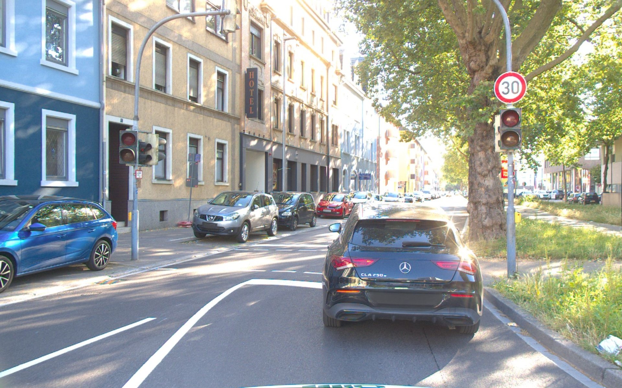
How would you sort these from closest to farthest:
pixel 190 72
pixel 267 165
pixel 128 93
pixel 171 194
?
pixel 128 93 < pixel 171 194 < pixel 190 72 < pixel 267 165

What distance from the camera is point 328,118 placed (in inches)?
1721

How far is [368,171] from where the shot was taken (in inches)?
2406

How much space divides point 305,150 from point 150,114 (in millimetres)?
18538

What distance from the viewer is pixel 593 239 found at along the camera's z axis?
14.8 metres

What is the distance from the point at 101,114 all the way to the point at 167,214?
518cm

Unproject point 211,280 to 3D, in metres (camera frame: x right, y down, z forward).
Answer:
(-1.95, 1.59, 9.75)

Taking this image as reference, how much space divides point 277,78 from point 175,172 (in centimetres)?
1283

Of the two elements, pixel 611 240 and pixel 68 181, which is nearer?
pixel 611 240

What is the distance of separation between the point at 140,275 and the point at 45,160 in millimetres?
6630

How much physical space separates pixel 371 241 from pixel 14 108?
41.3 ft

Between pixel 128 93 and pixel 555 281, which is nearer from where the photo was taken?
pixel 555 281

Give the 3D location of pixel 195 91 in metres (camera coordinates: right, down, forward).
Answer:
(-5.39, -4.24, 23.30)

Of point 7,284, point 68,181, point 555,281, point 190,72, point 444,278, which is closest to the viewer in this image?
point 444,278

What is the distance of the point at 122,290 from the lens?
9004mm

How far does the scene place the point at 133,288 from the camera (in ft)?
30.3

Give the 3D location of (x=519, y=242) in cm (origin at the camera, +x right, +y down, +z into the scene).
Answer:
(555, 134, 1427)

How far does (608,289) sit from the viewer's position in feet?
21.5

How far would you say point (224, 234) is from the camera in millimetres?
16674

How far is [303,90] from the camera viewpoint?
122 feet

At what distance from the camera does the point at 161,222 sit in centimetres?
2050

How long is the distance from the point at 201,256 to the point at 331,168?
30.9 m
